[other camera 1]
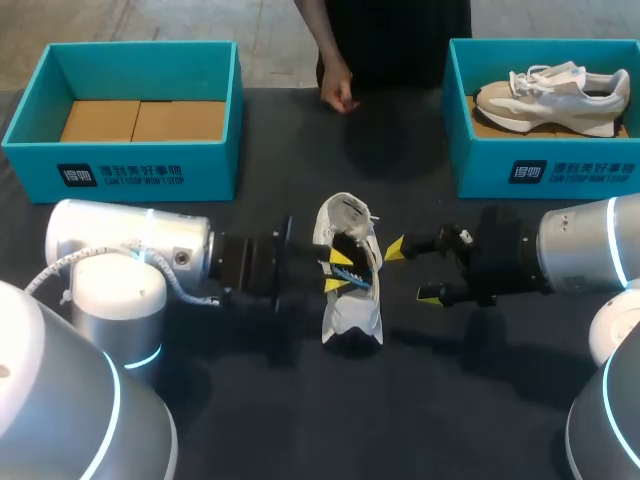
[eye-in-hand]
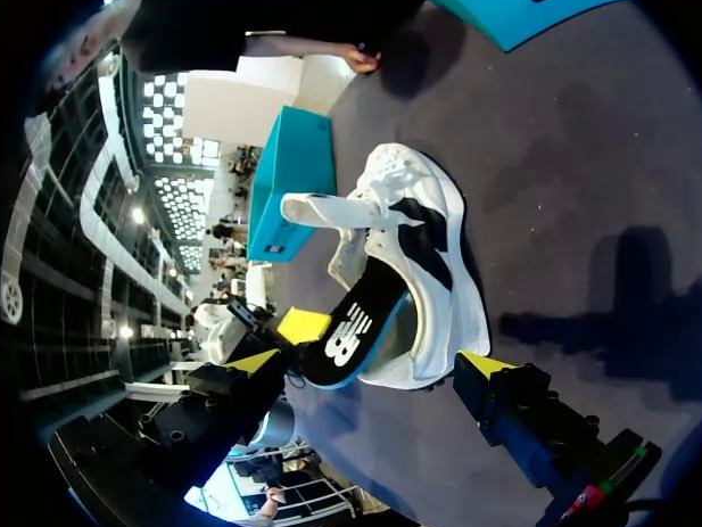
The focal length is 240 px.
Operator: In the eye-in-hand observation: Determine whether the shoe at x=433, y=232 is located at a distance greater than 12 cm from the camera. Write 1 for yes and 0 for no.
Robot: 1
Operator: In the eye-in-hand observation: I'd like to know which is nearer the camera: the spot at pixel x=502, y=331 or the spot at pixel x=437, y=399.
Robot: spot at pixel x=502, y=331
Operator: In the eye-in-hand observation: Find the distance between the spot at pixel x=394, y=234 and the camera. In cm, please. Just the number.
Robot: 19.8
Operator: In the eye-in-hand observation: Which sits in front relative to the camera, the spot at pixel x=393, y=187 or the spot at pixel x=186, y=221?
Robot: spot at pixel x=393, y=187
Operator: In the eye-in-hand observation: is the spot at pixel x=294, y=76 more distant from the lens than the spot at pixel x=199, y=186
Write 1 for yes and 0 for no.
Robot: 0
